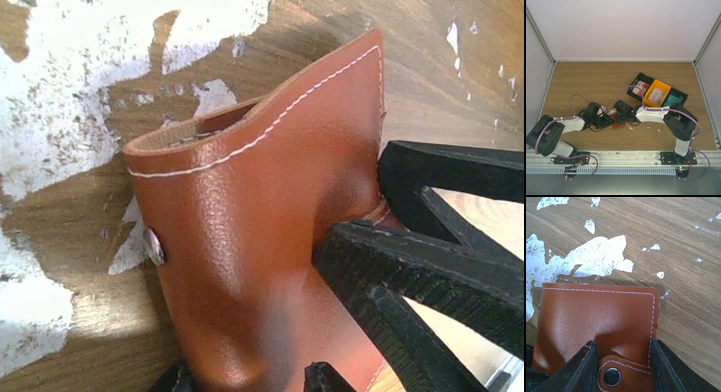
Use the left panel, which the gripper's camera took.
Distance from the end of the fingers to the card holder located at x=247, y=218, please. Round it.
4cm.
